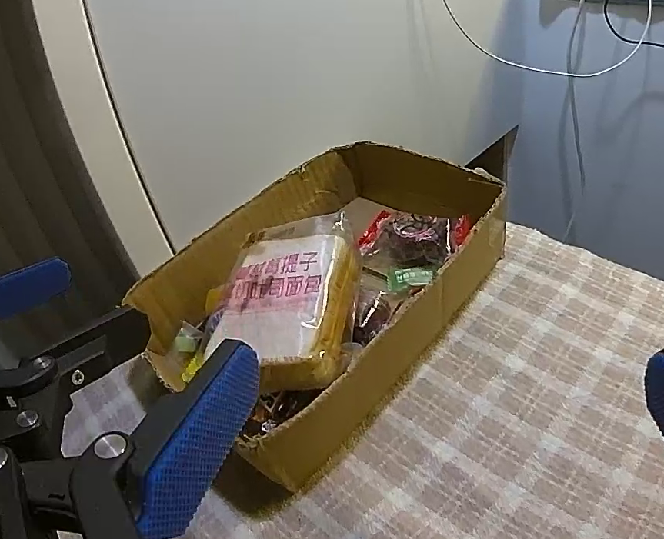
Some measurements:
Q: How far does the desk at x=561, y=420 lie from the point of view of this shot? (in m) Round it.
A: 0.25 m
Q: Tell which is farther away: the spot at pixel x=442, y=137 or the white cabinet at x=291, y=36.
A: the spot at pixel x=442, y=137
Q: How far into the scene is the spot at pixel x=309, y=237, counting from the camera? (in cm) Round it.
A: 30 cm
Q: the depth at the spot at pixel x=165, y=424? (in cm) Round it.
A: 9 cm
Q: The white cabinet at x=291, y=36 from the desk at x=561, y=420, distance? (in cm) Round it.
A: 39 cm
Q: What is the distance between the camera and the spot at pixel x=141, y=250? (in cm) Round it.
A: 39 cm
